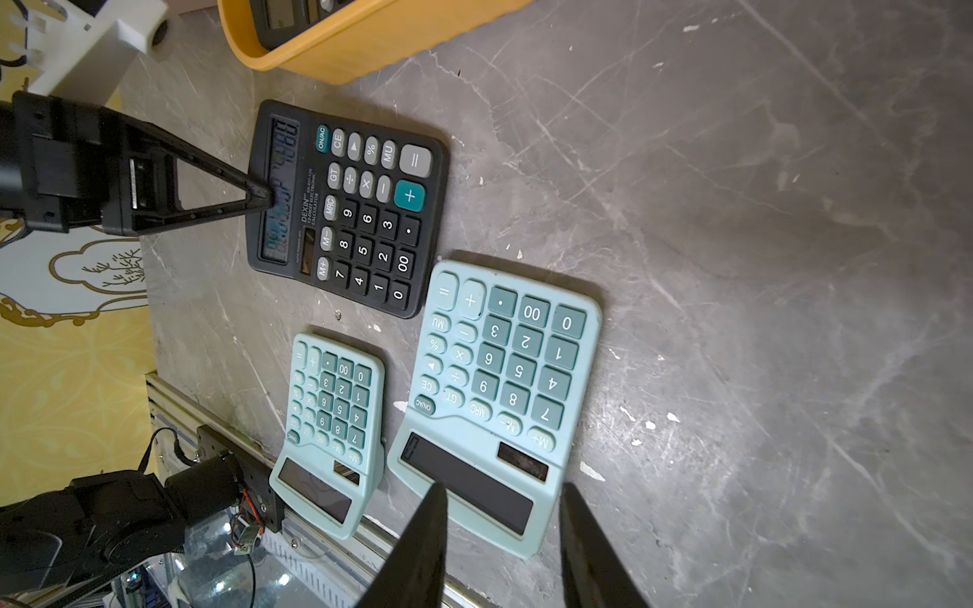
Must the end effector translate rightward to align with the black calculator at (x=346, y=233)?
no

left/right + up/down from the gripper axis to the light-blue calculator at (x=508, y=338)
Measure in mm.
right: 7mm, then down: 25mm

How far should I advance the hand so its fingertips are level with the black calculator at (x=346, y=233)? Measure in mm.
198mm

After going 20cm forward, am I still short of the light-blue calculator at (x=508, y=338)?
no

